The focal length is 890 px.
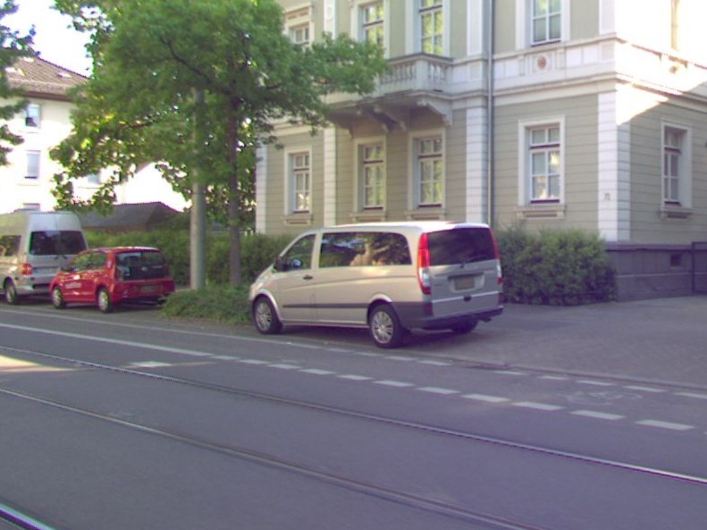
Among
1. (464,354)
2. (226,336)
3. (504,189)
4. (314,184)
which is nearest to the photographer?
(464,354)

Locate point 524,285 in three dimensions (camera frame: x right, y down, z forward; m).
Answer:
(3.58, 0.43, 18.44)

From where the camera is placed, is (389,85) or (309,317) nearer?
(309,317)

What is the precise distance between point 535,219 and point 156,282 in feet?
29.7

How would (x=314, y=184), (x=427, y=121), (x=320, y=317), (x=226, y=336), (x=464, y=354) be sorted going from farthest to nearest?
1. (x=314, y=184)
2. (x=427, y=121)
3. (x=226, y=336)
4. (x=320, y=317)
5. (x=464, y=354)

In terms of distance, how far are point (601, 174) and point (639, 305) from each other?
9.43 feet

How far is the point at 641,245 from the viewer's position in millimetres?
19092

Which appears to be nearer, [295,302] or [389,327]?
[389,327]

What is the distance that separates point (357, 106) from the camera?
23.2 m

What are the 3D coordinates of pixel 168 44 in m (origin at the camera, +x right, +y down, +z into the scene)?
(-3.31, -3.97, 17.22)

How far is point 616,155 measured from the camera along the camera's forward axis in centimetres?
1846

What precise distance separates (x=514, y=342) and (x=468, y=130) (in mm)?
9064

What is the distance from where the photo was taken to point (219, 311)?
18561 millimetres

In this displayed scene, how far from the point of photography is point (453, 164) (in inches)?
868

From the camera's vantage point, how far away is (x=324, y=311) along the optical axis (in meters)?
15.0

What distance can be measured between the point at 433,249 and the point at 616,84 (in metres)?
7.52

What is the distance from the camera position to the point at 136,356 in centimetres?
1319

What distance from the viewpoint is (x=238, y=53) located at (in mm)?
17148

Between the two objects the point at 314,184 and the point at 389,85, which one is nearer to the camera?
the point at 389,85

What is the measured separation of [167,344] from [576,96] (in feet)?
33.1

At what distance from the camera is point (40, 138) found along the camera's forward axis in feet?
183

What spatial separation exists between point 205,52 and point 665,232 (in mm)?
10886

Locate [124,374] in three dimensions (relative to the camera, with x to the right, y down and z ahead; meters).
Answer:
(-2.58, 1.23, 11.24)
